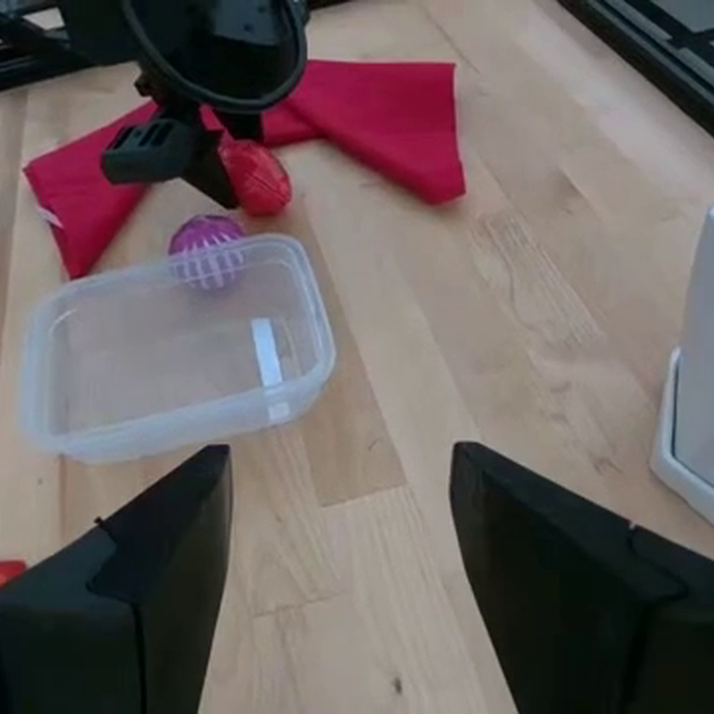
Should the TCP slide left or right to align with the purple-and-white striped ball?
left

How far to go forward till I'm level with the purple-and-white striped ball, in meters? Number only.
0.311

